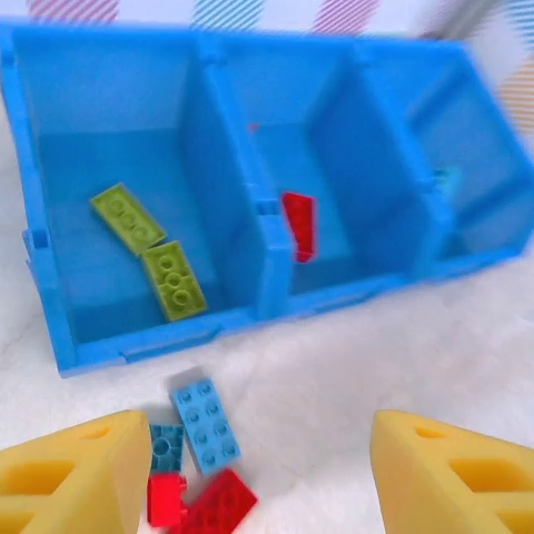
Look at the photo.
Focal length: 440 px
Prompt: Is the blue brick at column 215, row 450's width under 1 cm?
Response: No.

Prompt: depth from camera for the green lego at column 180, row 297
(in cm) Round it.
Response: It's about 36 cm away.

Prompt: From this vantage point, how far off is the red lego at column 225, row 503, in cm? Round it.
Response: Estimated at 31 cm.

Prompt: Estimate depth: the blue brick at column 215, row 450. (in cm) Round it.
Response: Somewhere near 32 cm.

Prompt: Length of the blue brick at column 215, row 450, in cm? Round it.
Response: It measures roughly 6 cm.

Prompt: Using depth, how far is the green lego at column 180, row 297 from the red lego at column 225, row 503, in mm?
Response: The distance is about 156 mm.

